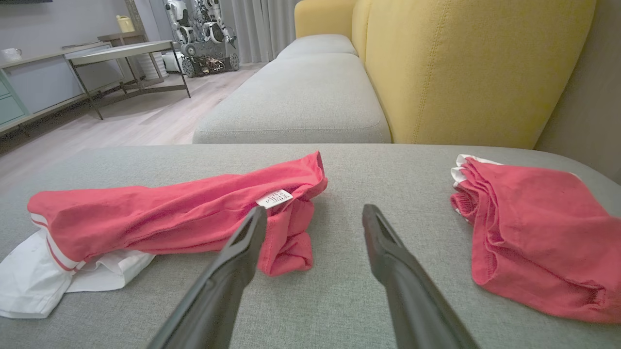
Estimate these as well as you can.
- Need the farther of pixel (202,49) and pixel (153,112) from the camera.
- Pixel (202,49).
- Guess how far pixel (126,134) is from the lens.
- Approximately 63 in.
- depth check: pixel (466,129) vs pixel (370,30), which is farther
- Pixel (370,30).
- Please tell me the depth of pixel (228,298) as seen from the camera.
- Approximately 3 in.
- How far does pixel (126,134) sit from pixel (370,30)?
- Approximately 66 in.
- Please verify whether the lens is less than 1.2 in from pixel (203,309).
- No.
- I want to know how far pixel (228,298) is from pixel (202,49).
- Approximately 144 in.
